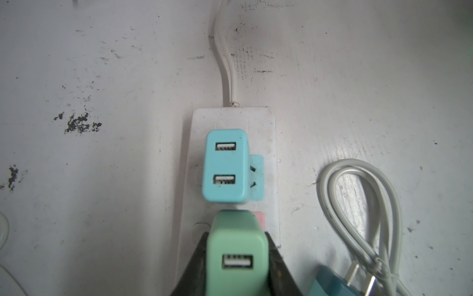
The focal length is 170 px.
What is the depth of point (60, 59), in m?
0.233
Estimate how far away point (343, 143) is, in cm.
16.5
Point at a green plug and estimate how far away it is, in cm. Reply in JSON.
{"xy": [235, 235], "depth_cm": 7.0}
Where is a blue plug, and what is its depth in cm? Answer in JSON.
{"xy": [225, 166], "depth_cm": 9.4}
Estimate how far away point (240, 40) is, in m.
0.211
